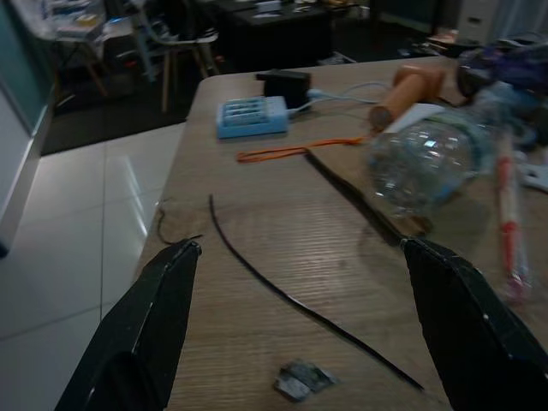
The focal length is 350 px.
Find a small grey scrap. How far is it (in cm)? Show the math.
Location: (300, 380)
Endpoints: (280, 370), (319, 391)
Span in pixels = sqrt((319 - 280)^2 + (391 - 370)^2) = 44 px
Physical span: about 2.3 cm
Distance = focal length * physical span / span in pixels = 350 * 2.3 / 44 = 18.3 cm
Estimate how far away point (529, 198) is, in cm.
28.3
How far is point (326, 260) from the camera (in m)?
0.249
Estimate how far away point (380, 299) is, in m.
0.220
